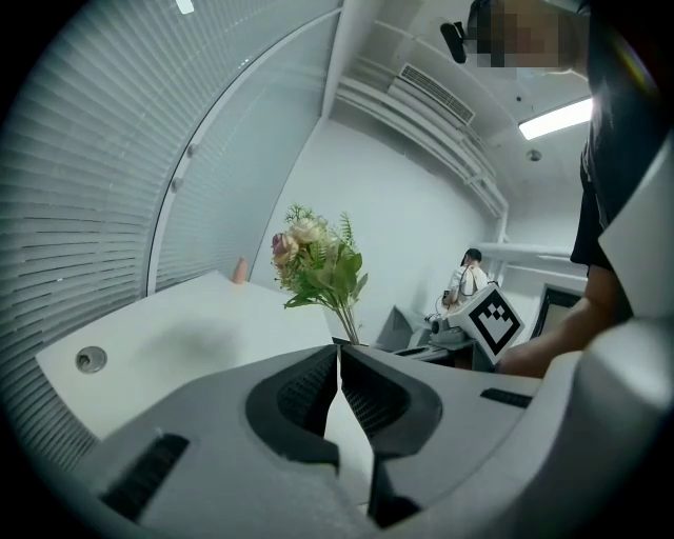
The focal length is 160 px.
The spot at x=481, y=204 vs the spot at x=219, y=304, which is nearer the lens?
1) the spot at x=219, y=304
2) the spot at x=481, y=204
=> 1)
The spot at x=468, y=162 vs the spot at x=459, y=245, which is nearer the lens?
1) the spot at x=459, y=245
2) the spot at x=468, y=162
=> 2)
The spot at x=288, y=185 vs the spot at x=376, y=236, which is nearer the lens?
1) the spot at x=288, y=185
2) the spot at x=376, y=236
=> 1)
Camera distance of the spot at x=375, y=195?
1) 1.7 metres
2) 0.9 metres
=> 1)
